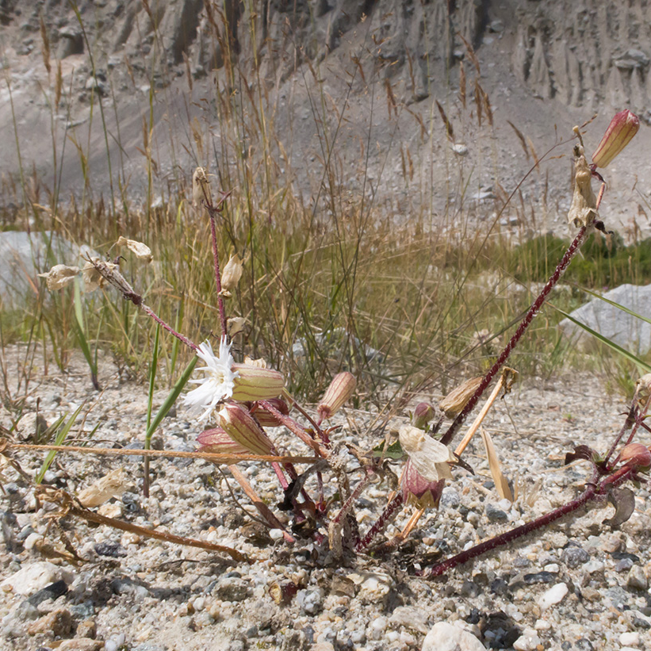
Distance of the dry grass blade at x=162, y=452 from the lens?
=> 10.7 centimeters.
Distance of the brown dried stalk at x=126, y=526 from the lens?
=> 12.7 centimeters.
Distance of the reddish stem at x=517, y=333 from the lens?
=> 11.7 centimeters.
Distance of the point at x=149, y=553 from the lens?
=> 14.7 centimeters.
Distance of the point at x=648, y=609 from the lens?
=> 14.0 centimeters.
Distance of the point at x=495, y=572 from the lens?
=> 14.8 centimeters.
